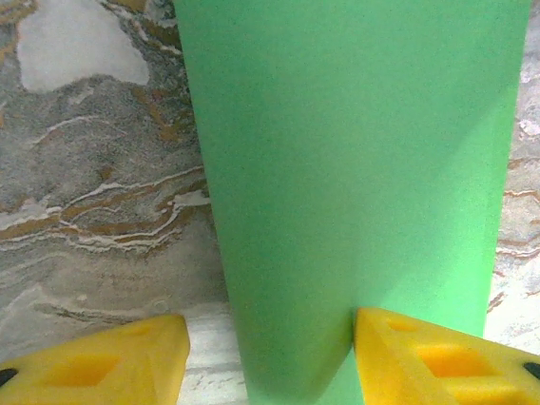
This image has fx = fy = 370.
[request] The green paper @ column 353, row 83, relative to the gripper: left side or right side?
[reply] right
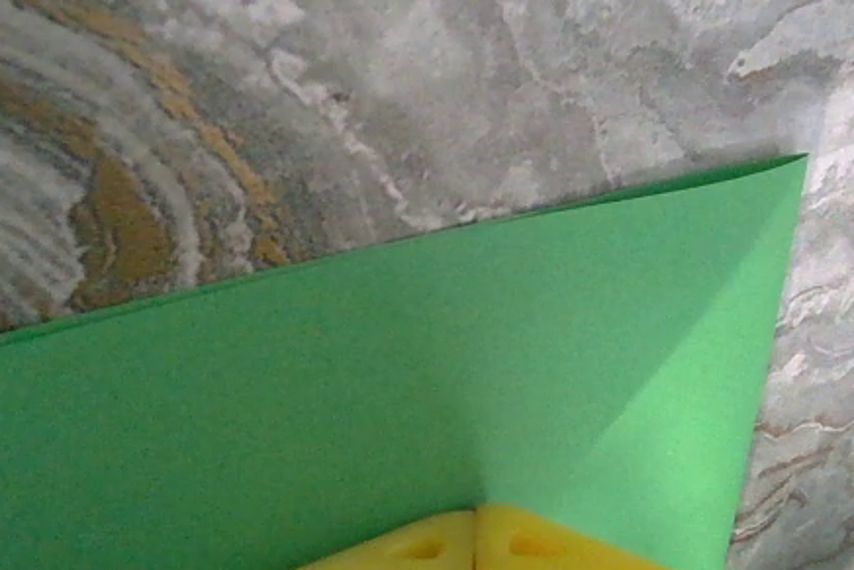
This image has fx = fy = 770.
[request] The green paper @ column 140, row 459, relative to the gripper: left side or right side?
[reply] left
